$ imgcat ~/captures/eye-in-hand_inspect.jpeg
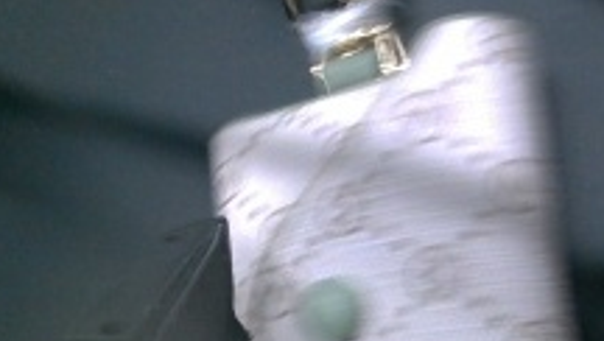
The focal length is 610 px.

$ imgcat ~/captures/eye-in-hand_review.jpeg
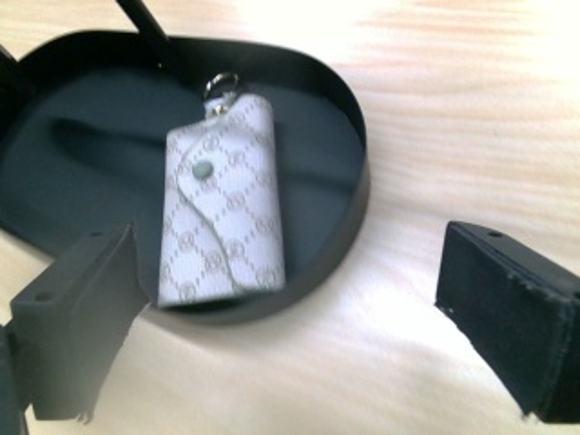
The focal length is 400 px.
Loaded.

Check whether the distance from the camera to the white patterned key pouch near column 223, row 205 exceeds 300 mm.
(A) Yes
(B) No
B
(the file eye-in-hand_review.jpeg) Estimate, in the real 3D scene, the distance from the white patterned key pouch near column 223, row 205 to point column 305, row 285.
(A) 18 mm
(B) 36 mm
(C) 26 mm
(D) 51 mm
D
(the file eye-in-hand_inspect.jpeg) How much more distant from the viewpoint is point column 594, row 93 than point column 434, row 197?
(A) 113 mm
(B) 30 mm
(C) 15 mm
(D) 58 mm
B
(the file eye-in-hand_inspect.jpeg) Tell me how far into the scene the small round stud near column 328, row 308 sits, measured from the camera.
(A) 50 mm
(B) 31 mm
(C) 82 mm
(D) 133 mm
C
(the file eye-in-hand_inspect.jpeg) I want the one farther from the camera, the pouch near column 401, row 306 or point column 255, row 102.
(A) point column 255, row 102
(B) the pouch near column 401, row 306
A
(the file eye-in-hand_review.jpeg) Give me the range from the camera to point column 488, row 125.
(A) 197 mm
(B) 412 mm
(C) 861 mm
A
